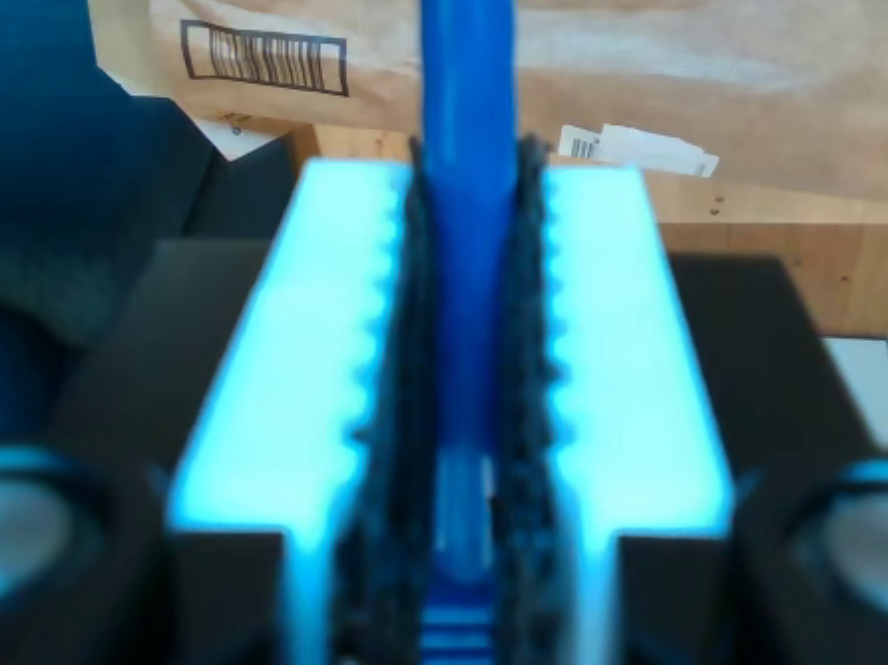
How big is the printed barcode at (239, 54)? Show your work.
Actual size ≈ 7.3 cm
Edge pixels: (182, 48), (345, 67)
Size in pixels = √((345 - 182)² + (67 - 48)²) = 164 px
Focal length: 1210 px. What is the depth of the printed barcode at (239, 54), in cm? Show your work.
Distance from the camera = focal length × actual size / size in pixels = 1210 × 7.3 / 164 = 53.9 cm
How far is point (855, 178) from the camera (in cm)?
59.5
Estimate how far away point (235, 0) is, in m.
0.54
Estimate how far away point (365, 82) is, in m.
0.57
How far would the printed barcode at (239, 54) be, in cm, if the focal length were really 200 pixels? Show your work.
Distance from the camera = focal length × actual size / size in pixels = 200 × 7.3 / 164 = 8.9 cm
